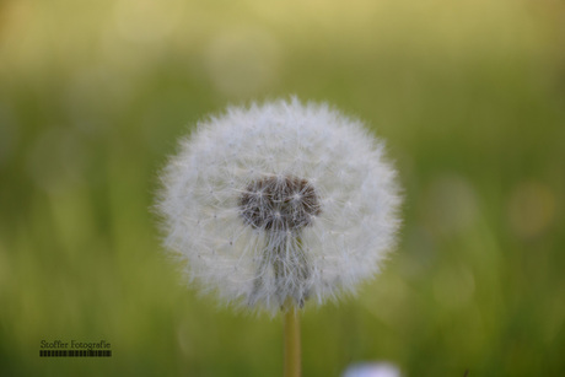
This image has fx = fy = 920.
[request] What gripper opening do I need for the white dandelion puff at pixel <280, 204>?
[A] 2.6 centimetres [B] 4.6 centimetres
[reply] [B]
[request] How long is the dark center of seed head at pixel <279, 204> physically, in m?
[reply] 0.014 metres
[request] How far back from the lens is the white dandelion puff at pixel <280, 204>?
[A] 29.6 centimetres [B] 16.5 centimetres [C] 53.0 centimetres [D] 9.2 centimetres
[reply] [B]
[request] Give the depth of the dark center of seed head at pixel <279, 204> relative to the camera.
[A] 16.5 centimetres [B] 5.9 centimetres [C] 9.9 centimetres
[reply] [A]
